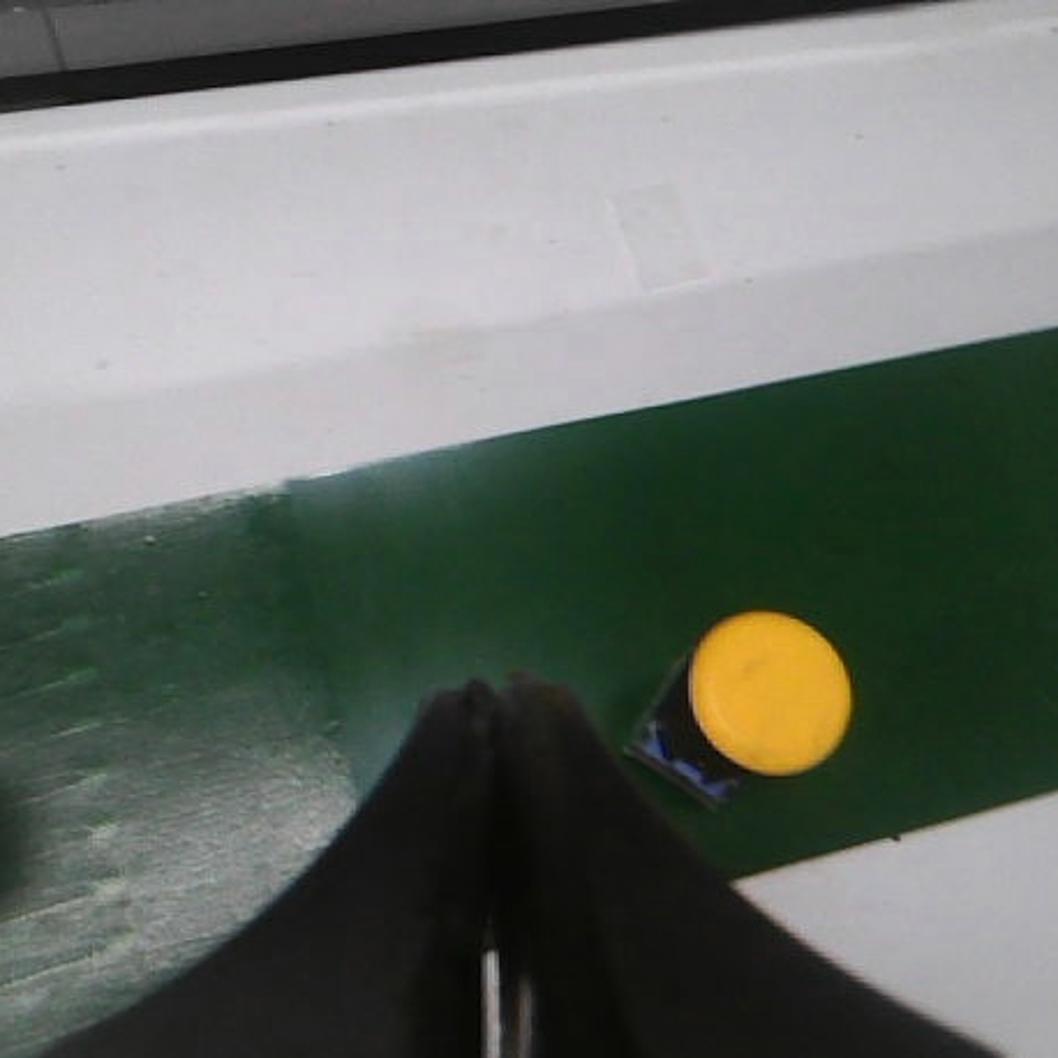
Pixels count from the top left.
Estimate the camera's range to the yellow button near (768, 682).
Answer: approximately 11.1 inches
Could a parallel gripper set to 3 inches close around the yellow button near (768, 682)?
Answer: yes
